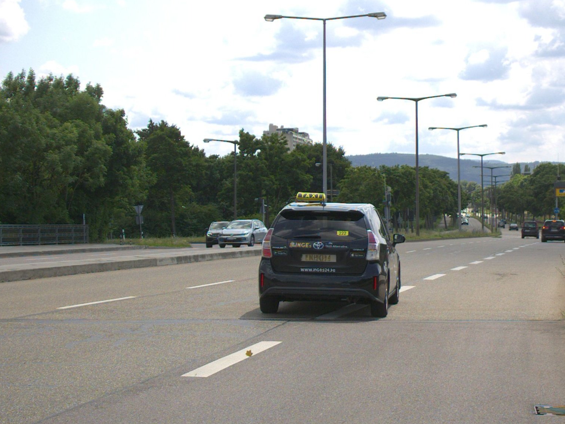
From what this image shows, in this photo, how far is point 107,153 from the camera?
221ft

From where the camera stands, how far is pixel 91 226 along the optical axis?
7385 cm

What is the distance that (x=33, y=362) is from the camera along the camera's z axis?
12047 mm

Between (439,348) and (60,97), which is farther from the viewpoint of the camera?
(60,97)

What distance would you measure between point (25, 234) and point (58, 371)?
5386 cm

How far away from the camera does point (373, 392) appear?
34.7 ft

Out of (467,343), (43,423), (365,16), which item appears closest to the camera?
(43,423)

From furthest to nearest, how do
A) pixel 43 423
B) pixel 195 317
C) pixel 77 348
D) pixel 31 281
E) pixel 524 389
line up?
1. pixel 31 281
2. pixel 195 317
3. pixel 77 348
4. pixel 524 389
5. pixel 43 423

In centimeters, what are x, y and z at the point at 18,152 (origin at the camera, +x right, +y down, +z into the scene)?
(-1338, -299, 6451)

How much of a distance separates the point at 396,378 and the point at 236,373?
1.46 m

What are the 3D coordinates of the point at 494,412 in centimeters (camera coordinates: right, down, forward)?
(162, 152, 972)

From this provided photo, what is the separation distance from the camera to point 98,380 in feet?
35.7

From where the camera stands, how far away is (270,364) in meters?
12.3

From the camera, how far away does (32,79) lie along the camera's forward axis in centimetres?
7350

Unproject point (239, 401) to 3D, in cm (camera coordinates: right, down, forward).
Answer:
(-34, 148, 1000)

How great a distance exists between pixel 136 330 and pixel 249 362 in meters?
3.00

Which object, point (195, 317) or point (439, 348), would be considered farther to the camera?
point (195, 317)

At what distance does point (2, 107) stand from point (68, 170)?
15.0 ft

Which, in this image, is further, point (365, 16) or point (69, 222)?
point (69, 222)

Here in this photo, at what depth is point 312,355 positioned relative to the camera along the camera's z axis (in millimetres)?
13089

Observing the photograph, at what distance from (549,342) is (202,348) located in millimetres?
4042

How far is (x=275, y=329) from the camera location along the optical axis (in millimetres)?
15618

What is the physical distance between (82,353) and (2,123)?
54125 mm
